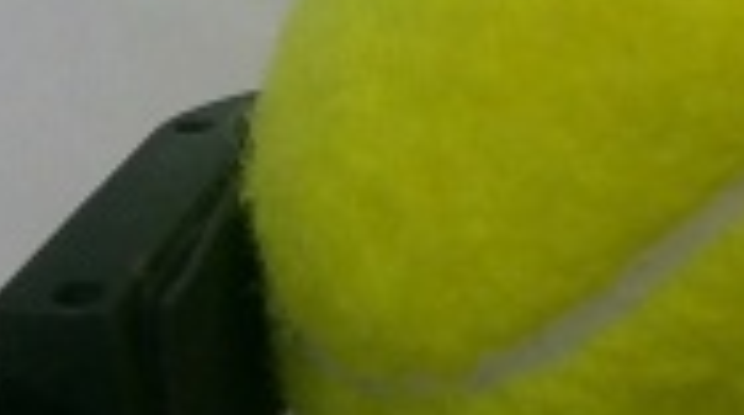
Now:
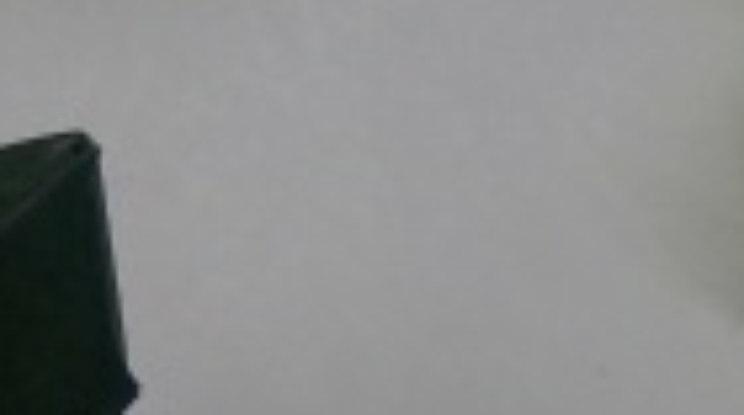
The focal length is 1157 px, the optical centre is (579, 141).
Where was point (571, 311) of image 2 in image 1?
[187, 79]
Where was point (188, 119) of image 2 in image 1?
out of view
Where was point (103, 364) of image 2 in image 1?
on the gripper
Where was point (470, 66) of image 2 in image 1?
out of view
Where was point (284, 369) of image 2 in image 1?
out of view
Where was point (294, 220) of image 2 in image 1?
out of view
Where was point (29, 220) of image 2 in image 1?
on the gripper
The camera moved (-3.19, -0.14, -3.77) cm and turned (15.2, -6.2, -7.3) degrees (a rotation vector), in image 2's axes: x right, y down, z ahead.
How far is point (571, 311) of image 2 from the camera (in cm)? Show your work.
Match in image 1: (187, 79)
Lens distortion: small
Corrected for the turn = (187, 79) rotated by (-15.2, 6.2, 7.3) degrees = (309, 345)
Disparity in x = 309 − 571 = -262 px
Pixels from centre = 309 − 579 = -270 px
Depth = (focal length × move right − pixels from centre × move ahead) / disparity = (1157 × (-3.19) − (-270) × (-3.77)) / (-262) = (-3690.83 − 1017.9) / (-262) = -4708.73 / (-262) = 18.0 cm
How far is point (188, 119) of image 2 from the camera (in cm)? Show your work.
Match in image 1: out of view, so can't triangulate
Estimated depth ≈ 21.4 cm
